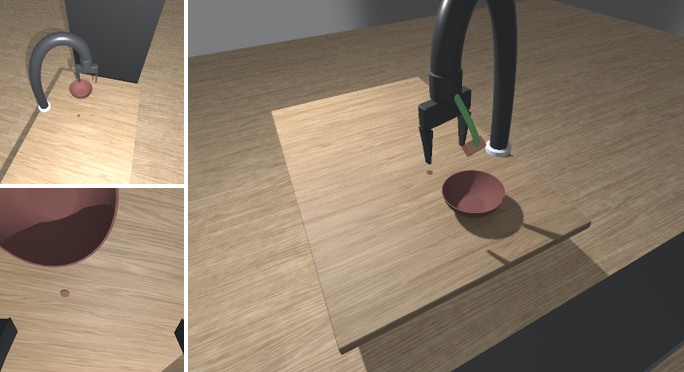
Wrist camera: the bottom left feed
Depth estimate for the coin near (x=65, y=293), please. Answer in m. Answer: Estimated at 0.35 meters.
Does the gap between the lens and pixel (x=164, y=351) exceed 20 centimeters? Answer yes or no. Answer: yes
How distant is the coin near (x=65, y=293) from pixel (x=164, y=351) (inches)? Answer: Roughly 15 inches.
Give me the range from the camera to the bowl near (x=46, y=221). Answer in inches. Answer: I'd estimate 10 inches.
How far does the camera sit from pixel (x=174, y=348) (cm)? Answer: I'd say 49 centimeters.
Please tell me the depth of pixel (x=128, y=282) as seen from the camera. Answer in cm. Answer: 33 centimeters.
